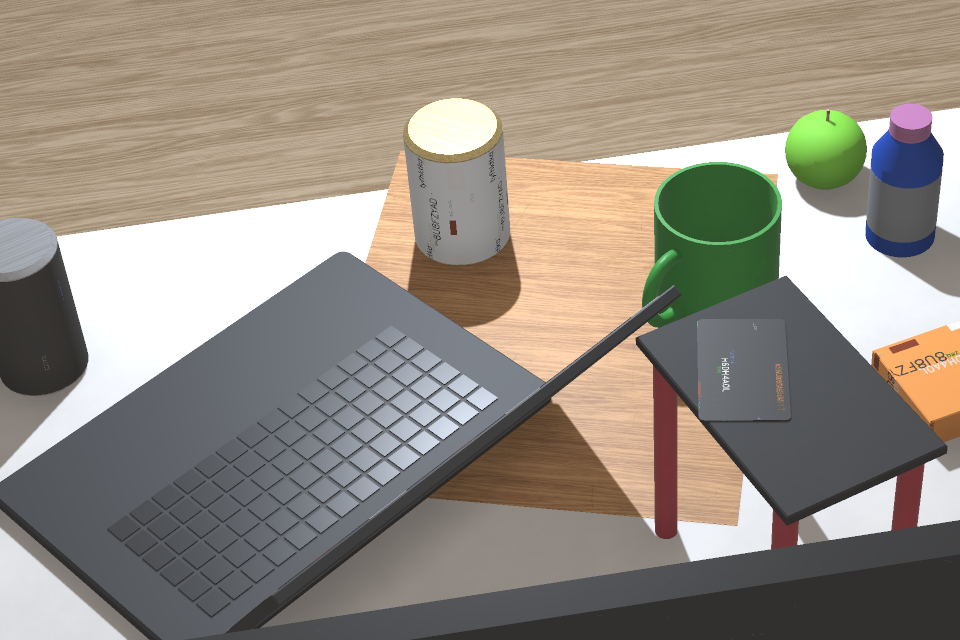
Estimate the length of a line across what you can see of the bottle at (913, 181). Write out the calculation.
Physical size ≈ 5.1 cm
Opposite edges: (870, 177), (940, 184)
Size in pixels = √((940 − 870)² + (184 − 177)²) = 70 px
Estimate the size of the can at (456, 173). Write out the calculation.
Physical size ≈ 12.6 cm
Opposite edges: (449, 99), (466, 265)
Size in pixels = √((466 − 449)² + (265 − 99)²) = 167 px
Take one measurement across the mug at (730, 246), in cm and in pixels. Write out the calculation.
Physical size ≈ 8.8 cm
Opposite edges: (654, 243), (779, 248)
Size in pixels = √((779 − 654)² + (248 − 243)²) = 125 px
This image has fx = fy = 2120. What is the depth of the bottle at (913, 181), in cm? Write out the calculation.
Depth = focal length × physical size ÷ size in pixels = 2120 × 5.1 ÷ 70 = 154.5 cm
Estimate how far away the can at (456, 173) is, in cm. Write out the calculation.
Depth = focal length × physical size ÷ size in pixels = 2120 × 12.6 ÷ 167 = 160.0 cm
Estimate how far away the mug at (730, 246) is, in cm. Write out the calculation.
Depth = focal length × physical size ÷ size in pixels = 2120 × 8.8 ÷ 125 = 149.2 cm
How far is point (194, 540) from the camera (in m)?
1.418
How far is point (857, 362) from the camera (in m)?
1.275
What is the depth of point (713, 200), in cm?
156.2
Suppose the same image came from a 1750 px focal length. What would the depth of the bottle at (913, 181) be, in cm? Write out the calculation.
Depth = focal length × physical size ÷ size in pixels = 1750 × 5.1 ÷ 70 = 127.5 cm
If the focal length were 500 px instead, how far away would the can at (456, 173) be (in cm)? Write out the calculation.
Depth = focal length × physical size ÷ size in pixels = 500 × 12.6 ÷ 167 = 37.7 cm
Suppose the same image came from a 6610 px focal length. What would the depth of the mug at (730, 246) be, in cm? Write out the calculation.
Depth = focal length × physical size ÷ size in pixels = 6610 × 8.8 ÷ 125 = 465.3 cm
